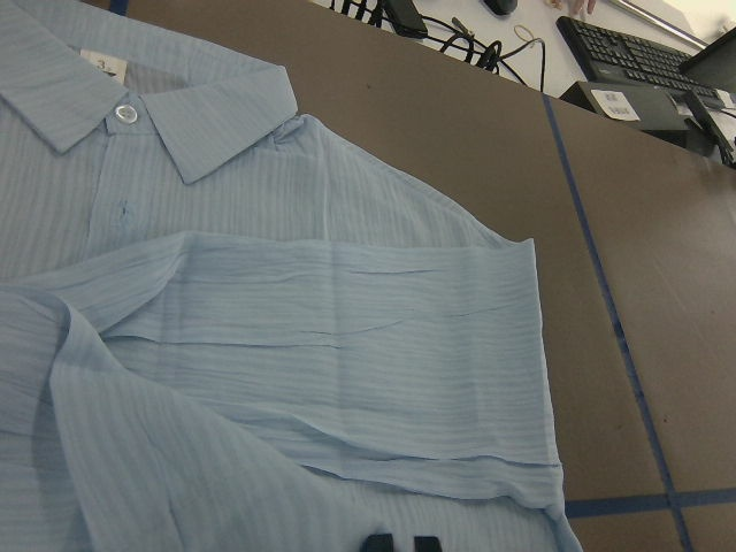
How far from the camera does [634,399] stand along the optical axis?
41.0 cm

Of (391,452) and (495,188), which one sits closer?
(391,452)

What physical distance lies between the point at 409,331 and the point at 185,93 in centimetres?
20.6

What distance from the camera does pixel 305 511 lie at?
8.60 inches

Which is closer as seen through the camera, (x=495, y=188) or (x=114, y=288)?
(x=114, y=288)

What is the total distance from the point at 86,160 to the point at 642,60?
3.313 ft

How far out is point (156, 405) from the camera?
0.736 feet

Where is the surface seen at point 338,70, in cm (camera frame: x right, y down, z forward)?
(-2.4, -16.4, 42.2)

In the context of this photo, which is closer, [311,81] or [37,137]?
[37,137]

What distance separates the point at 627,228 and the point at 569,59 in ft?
1.584

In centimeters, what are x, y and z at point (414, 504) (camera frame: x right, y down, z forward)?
(2.4, 11.9, 28.3)

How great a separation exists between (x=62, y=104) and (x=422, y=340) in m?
0.247

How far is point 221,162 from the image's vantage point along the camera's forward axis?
32.4cm

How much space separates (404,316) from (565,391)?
136 mm

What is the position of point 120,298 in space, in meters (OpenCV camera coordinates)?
(-0.116, 0.009, 0.250)

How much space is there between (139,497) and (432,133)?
1.120 feet

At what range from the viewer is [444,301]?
0.360 metres

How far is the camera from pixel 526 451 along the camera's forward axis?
0.321 metres

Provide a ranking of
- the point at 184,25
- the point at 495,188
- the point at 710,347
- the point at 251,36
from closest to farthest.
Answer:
the point at 184,25 → the point at 251,36 → the point at 495,188 → the point at 710,347

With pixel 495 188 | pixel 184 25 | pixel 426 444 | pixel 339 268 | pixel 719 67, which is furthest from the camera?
pixel 719 67

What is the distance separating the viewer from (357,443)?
0.283 m

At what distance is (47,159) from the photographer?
277 mm

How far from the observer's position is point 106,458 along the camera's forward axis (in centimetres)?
21.3
